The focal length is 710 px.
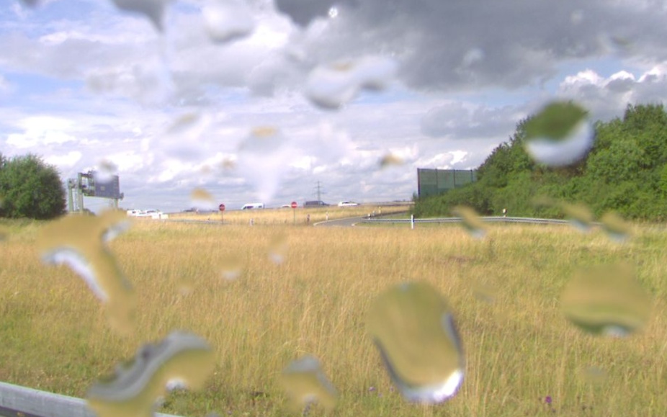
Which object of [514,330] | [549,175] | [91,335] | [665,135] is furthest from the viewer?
[549,175]

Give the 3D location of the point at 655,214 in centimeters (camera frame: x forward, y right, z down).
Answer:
(5399, 2333, 52)

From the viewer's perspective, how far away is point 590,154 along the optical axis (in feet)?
209

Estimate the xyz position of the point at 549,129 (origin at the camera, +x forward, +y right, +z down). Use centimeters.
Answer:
(7110, 2085, -732)

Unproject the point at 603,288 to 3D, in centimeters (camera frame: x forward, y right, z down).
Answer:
(1891, 692, 201)

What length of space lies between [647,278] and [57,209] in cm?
6478

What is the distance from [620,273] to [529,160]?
51.8m

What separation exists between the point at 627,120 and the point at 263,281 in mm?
65709

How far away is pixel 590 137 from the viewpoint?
209 feet

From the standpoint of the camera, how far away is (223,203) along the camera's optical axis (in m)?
75.2

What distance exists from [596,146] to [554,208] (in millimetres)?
7728

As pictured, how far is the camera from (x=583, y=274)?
69.8 ft

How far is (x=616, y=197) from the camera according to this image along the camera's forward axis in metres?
55.0

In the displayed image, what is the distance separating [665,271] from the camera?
21.5 meters

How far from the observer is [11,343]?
8.53m

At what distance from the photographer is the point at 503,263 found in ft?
74.8

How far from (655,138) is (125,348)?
2405 inches

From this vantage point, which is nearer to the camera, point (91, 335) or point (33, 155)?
point (91, 335)

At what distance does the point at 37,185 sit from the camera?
71.3m

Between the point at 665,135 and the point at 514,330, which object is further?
the point at 665,135

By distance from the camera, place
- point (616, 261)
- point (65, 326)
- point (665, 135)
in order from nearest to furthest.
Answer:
1. point (65, 326)
2. point (616, 261)
3. point (665, 135)

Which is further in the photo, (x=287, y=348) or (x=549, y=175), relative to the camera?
(x=549, y=175)

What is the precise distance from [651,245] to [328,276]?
17444 millimetres
